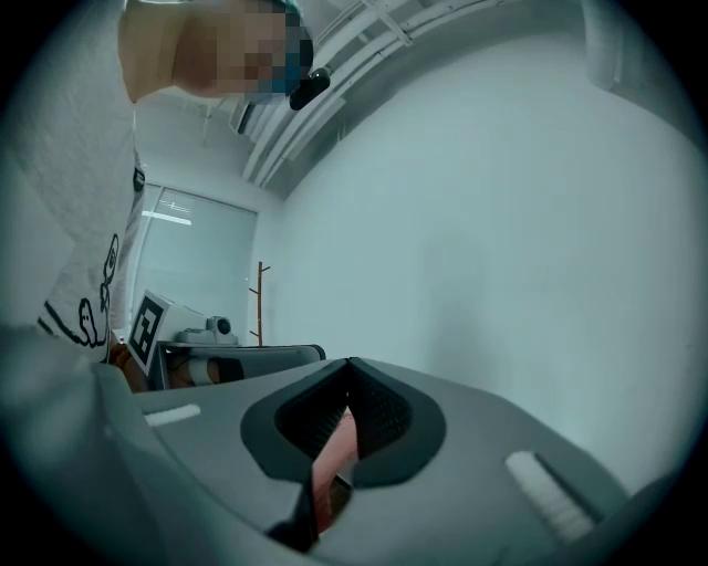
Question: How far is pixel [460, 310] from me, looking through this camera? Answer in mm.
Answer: 508 millimetres

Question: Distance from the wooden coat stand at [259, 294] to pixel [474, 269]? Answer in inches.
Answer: 67.0 inches

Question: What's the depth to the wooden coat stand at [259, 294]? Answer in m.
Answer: 1.533 metres

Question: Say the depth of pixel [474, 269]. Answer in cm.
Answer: 49.2 centimetres

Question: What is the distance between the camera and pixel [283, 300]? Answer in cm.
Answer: 157.6 centimetres

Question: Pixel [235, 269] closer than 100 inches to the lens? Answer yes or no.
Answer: yes

